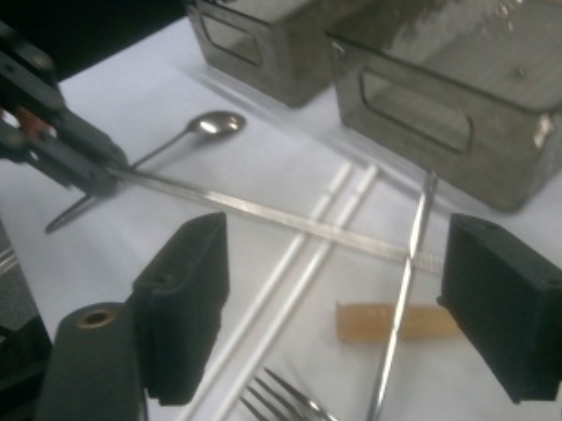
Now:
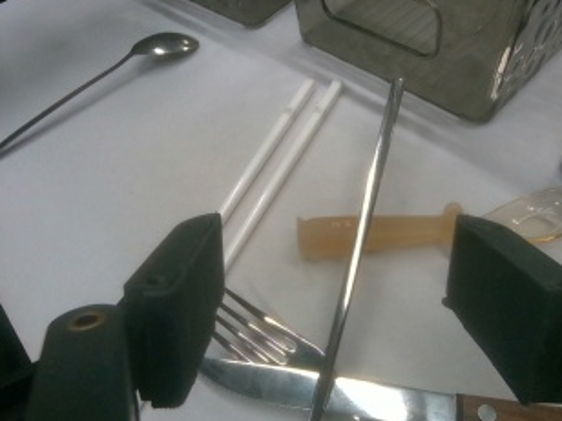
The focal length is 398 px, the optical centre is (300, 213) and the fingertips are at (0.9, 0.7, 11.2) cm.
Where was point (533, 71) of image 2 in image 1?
[561, 165]
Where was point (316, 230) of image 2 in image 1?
[353, 316]
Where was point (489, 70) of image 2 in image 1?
[517, 168]
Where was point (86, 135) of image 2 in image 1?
[144, 205]
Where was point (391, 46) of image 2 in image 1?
[425, 139]
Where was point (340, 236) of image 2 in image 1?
[376, 323]
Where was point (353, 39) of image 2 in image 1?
[388, 126]
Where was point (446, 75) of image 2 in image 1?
[476, 168]
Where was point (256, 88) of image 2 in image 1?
[298, 167]
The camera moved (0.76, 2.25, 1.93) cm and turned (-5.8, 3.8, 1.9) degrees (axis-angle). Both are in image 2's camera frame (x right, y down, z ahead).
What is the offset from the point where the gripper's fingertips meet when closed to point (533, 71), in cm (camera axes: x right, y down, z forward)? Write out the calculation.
In image 1: (561, 165)
Lens distortion: small
With the camera's turn undone = (561, 165) rotated by (5.8, -3.8, -1.9) degrees = (527, 118)
Shift in y = 118 − 71 = 47 px
Pixels from centre = 118 − 213 = -95 px
Depth = (focal length × move down − pixels from centre × move ahead) / shift = (398 × 2.25 − (-95) × 1.93) / 47 = (895.5 − (-183.35)) / 47 = 1078.85 / 47 = 23.0 cm
Right of the camera ≈ 13.6 cm
Down from the camera ≈ -8.3 cm
From the fingertips = (right, down, depth) − fingertips = (13.6, -8.3, 23.0) − (0.9, 0.7, 11.2) = (12.7, -9.0, 11.8) cm
Between the fingers? no
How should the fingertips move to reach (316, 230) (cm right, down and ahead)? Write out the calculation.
In image 1: (353, 316)
Lens distortion: small
With the camera's turn undone = (353, 316) rotated by (5.8, -3.8, -1.9) degrees = (328, 272)
Shift in y = 272 − 230 = 42 px
Pixels from centre = 272 − 213 = 59 px
Depth = (focal length × move down − pixels from centre × move ahead) / shift = (398 × 2.25 − 59 × 1.93) / 42 = (895.5 − 113.87) / 42 = 781.63 / 42 = 18.6 cm
Right of the camera = (x − centre x) × depth / focal length = (316 − 300) × 18.6 / 398 = 0.7 cm
Down from the camera = (y − centre y) × depth / focal length = (230 − 213) × 18.6 / 398 = 0.8 cm
From the fingertips = (right, down, depth) − fingertips = (0.7, 0.8, 18.6) − (0.9, 0.7, 11.2) = (-0.2, 0.1, 7.4) cm
Between the fingers? no
